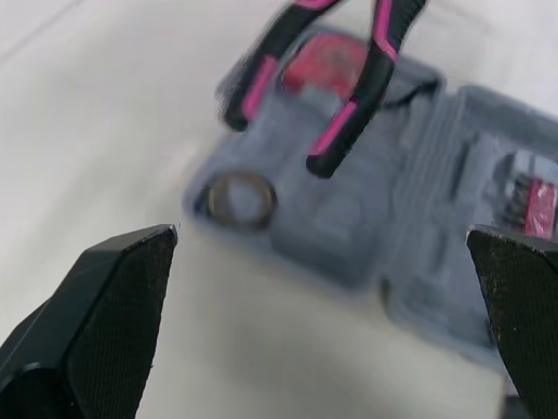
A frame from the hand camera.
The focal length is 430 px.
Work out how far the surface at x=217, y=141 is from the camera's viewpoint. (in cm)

29.0 cm

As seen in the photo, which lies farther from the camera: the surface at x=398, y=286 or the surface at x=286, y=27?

the surface at x=398, y=286

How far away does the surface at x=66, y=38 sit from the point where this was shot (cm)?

33.1 cm

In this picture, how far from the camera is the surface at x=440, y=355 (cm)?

23.0 cm

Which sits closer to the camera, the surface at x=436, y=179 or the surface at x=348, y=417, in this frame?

the surface at x=348, y=417

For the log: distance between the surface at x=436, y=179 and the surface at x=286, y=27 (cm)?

14.7 cm

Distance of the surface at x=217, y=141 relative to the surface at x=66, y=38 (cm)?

15.8 cm

